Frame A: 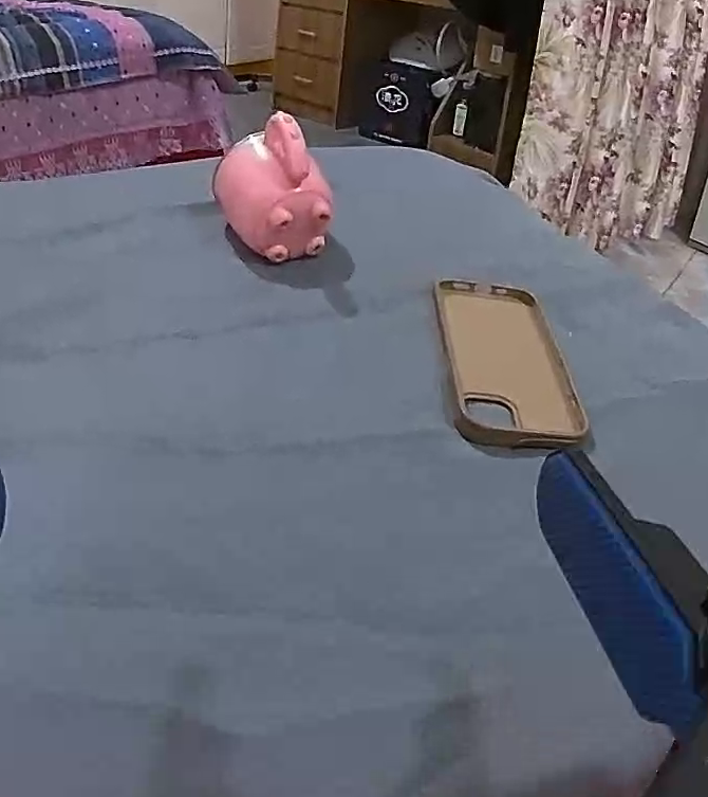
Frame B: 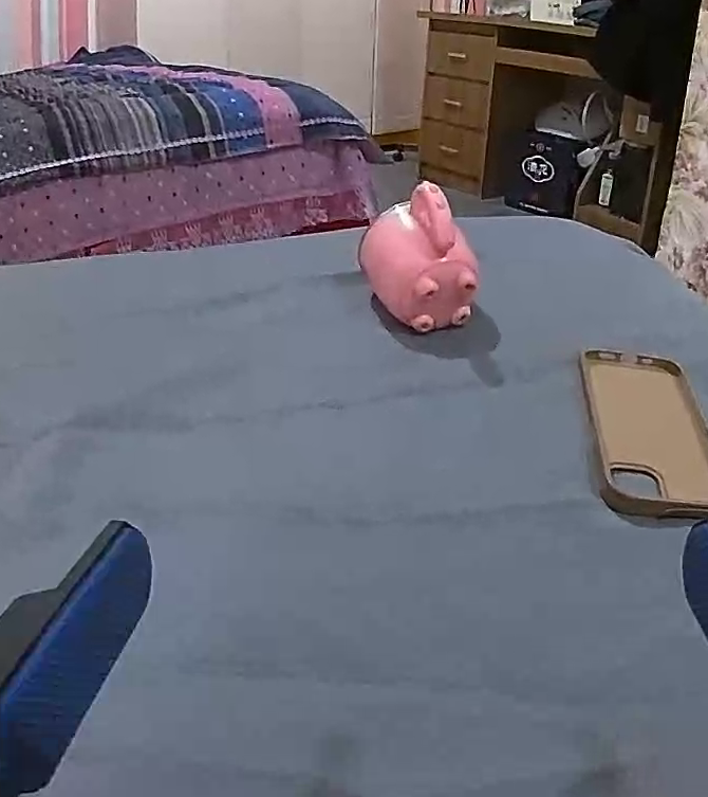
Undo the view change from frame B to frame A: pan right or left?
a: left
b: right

a: left

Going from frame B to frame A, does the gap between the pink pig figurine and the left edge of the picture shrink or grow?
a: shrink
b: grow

a: shrink

